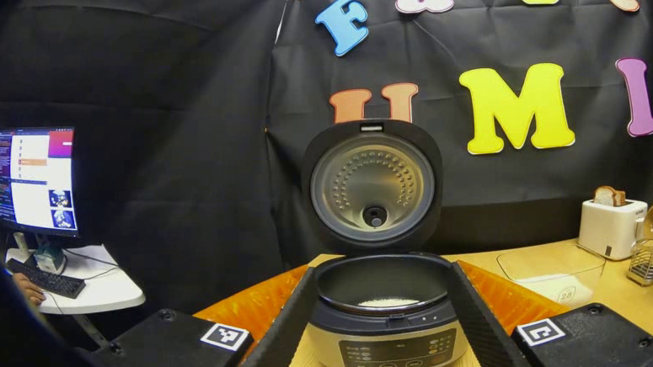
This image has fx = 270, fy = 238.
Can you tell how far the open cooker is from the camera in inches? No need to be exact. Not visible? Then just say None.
9 inches

